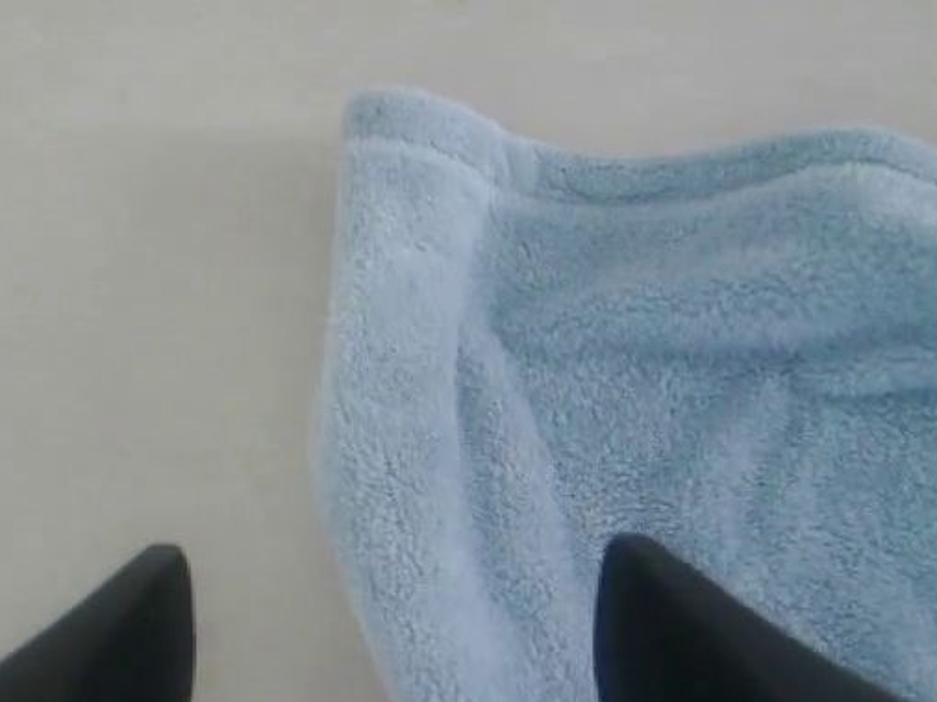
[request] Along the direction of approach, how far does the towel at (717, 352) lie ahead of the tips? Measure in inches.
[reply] Approximately 7.3in.
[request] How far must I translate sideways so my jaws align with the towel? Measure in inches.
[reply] Right by 4.1in.
